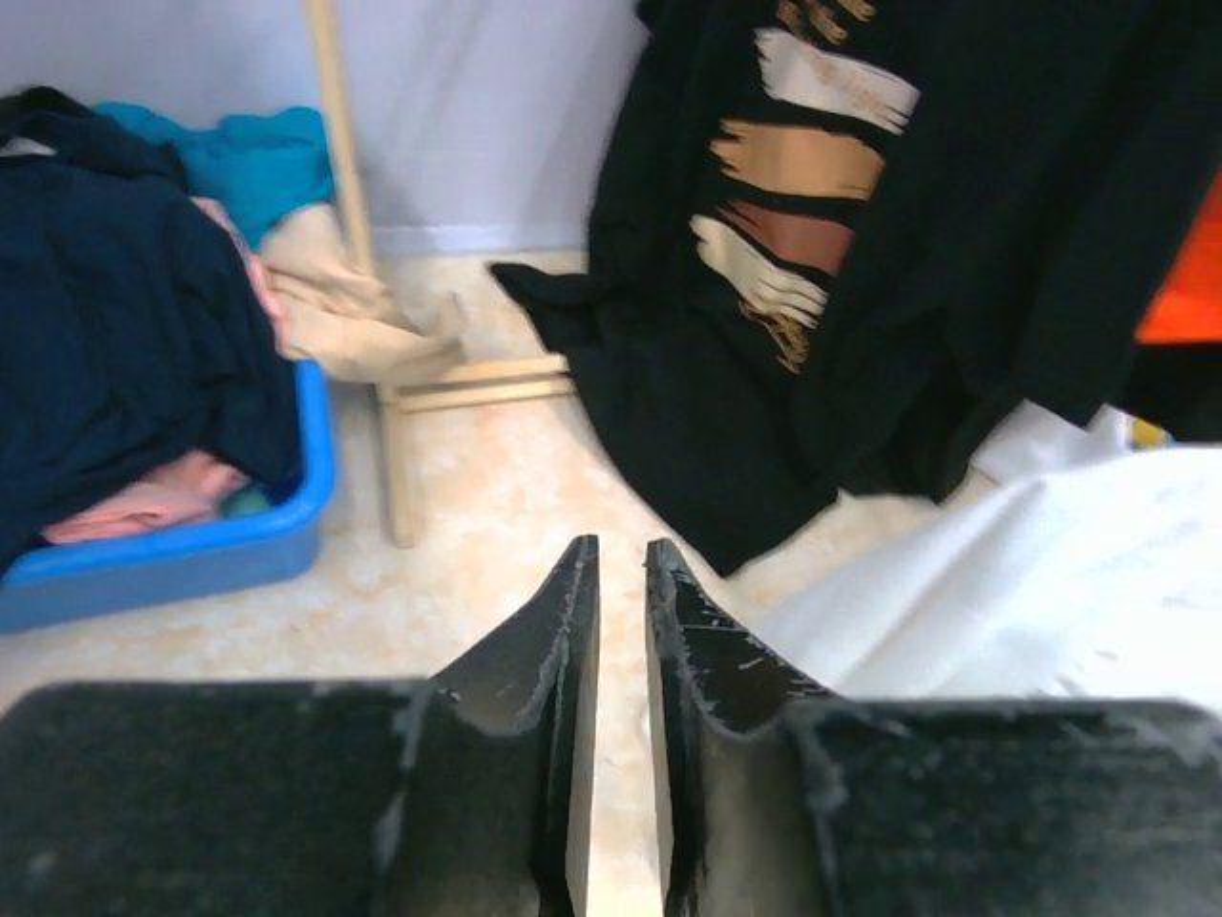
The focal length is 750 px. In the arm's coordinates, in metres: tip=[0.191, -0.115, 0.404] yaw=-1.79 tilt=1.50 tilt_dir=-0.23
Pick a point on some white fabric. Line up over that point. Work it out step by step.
White fabric: at (1075, 583)
Where the gripper would land: (545, 860)
Offset right in the image: about 0.115 m
Offset up in the image: about 0.012 m
Image right, in the arm's axes = (cos(yaw), sin(yaw)) = (cos(-1.79), sin(-1.79)) = (-0.217, -0.976)
Image up, in the arm's axes = (-sin(yaw), cos(yaw)) = (0.976, -0.217)
Move = offset right * image right + offset up * image up = 0.115 * (-0.217, -0.976) + 0.012 * (0.976, -0.217) = (-0.013, -0.115) m
Target = tip + move = (0.191, -0.115) + (-0.013, -0.115) = (0.178, -0.230) m
Distance to move = sqrt((-0.013)^2 + (-0.115)^2) = 0.116 m
Lined up already (within 0.02 m)? 0.116 >= 0.02, so no
